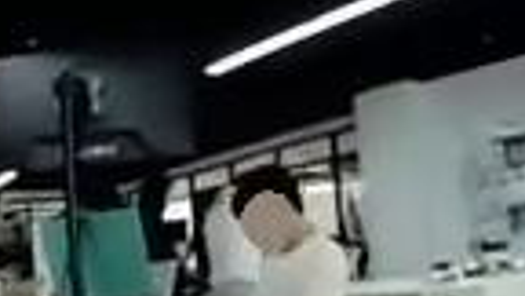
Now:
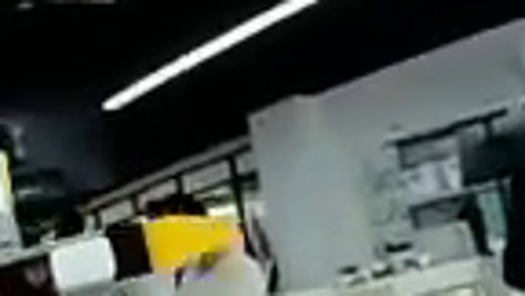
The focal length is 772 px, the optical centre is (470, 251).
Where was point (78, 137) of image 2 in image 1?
[175, 99]
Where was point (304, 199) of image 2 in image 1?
[403, 186]
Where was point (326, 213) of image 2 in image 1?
[424, 203]
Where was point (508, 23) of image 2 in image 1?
out of view
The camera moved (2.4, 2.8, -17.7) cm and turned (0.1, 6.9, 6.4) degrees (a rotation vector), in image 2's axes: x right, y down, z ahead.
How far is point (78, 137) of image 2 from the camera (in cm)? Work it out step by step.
Match in image 1: (175, 99)
Lens distortion: too large to triangulate
Depth ≈ 216.5 cm
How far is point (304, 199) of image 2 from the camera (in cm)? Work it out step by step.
Match in image 1: (403, 186)
Lens distortion: small
Without the rotation = (403, 186) rotated by (-0.1, -6.9, -6.4) degrees = (301, 199)
Shift in x = 301 − 304 = -3 px, too small to triangulate
Depth ≈ 576.1 cm
